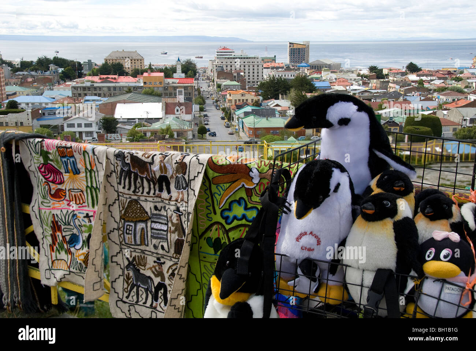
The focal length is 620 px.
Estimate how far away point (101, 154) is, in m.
2.10
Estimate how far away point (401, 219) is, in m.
1.55
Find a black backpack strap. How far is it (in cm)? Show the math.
Position in the image: (265, 237)
Edges: (263, 316), (276, 170)
Span in pixels = √((276 - 263)² + (316 - 170)²) = 147 px
Physical span ≈ 36.6 cm
Distance from the camera = focal length × physical span / span in pixels = 620 × 36.6 / 147 = 154.4 cm
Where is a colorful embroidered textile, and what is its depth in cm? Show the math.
Position in the image: (145, 230)
Edges: (132, 316), (158, 152)
Span in pixels = √((158 - 132)² + (316 - 152)²) = 166 px
Physical span ≈ 55.9 cm
Distance from the camera = focal length × physical span / span in pixels = 620 × 55.9 / 166 = 208.8 cm
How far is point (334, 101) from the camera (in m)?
1.75
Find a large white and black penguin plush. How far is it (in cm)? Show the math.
Position in the image: (315, 227)
Edges: (305, 295), (324, 161)
Span in pixels = √((324 - 305)² + (295 - 161)²) = 135 px
Physical span ≈ 35.7 cm
Distance from the camera = focal length × physical span / span in pixels = 620 × 35.7 / 135 = 164.0 cm
